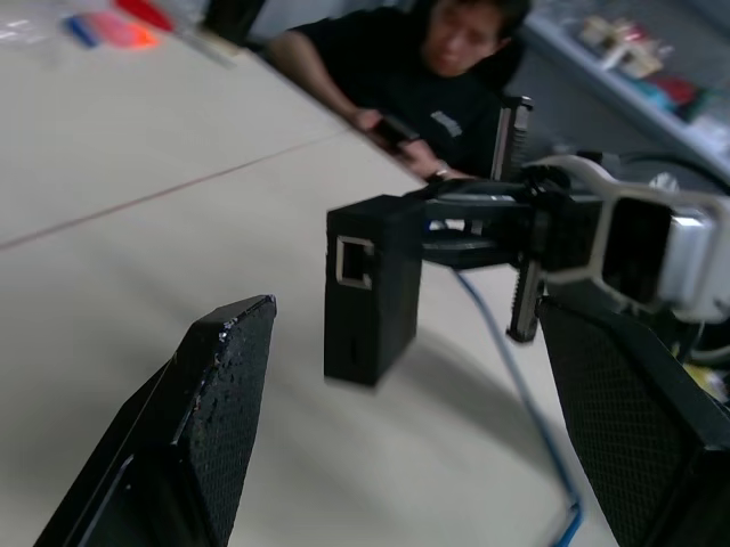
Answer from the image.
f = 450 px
Q1. How far does the camera sit from pixel x=700, y=228?
a: 44 mm
b: 66 mm
c: 100 mm
d: 151 mm
A1. d

Q2. How far does the camera sit from pixel x=382, y=135?
a: 863 mm
b: 1796 mm
A2. a

Q3. How far does the camera sit from pixel x=33, y=24?
a: 355 mm
b: 1248 mm
c: 820 mm
d: 539 mm
A3. a

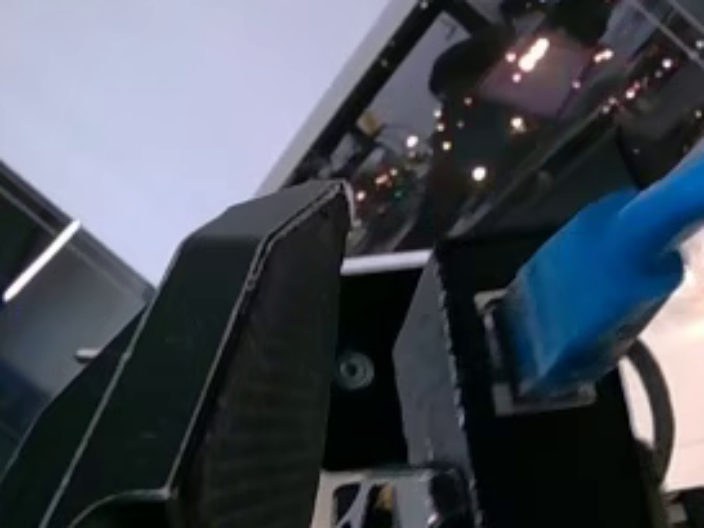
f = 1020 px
Q4. How far does the camera sit from pixel x=313, y=428?
a: 94 mm
b: 143 mm
A4. a

Q5. How far does the camera sit from pixel x=223, y=418?
a: 46 mm
b: 69 mm
A5. b

Q6. How far does the camera sit from pixel x=287, y=194?
a: 145 mm
b: 99 mm
A6. b

